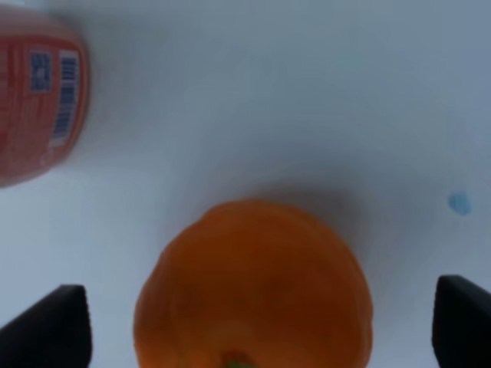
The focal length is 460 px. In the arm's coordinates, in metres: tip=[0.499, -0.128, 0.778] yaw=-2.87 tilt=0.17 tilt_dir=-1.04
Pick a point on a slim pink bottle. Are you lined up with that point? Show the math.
Slim pink bottle: at (38, 92)
Spot straight below the gripper: (262, 305)
Offset right in the image ≈ -0.063 m
Offset up in the image ≈ 0.054 m
Image right, in the arm's axes = (cos(yaw), sin(yaw)) = (cos(-2.87), sin(-2.87)) = (-0.963, -0.268)
Image up, in the arm's axes = (-sin(yaw), cos(yaw)) = (0.268, -0.963)
Move = offset right · image right + offset up · image up = -0.063 · (-0.963, -0.268) + 0.054 · (0.268, -0.963) = (0.075, -0.035) m
New position = tip + move = (0.499, -0.128) + (0.075, -0.035) = (0.574, -0.163) m
Distance to move = √(0.075² + (-0.035)²) = 0.083 m
Lined up (within 0.02 m)? 0.083 ≥ 0.02, so no
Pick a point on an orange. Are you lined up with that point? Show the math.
Orange: at (253, 284)
Spot straight below the gripper: (262, 305)
Offset right in the image ≈ -0.003 m
Offset up in the image ≈ 0.005 m
Image right, in the arm's axes = (cos(yaw), sin(yaw)) = (cos(-2.87), sin(-2.87)) = (-0.963, -0.268)
Image up, in the arm's axes = (-sin(yaw), cos(yaw)) = (0.268, -0.963)
Move = offset right · image right + offset up · image up = -0.003 · (-0.963, -0.268) + 0.005 · (0.268, -0.963) = (0.004, -0.004) m
New position = tip + move = (0.499, -0.128) + (0.004, -0.004) = (0.503, -0.132) m
Distance to move = √(0.004² + (-0.004)²) = 0.006 m
Lined up (within 0.02 m)? 0.006 < 0.02, so yes
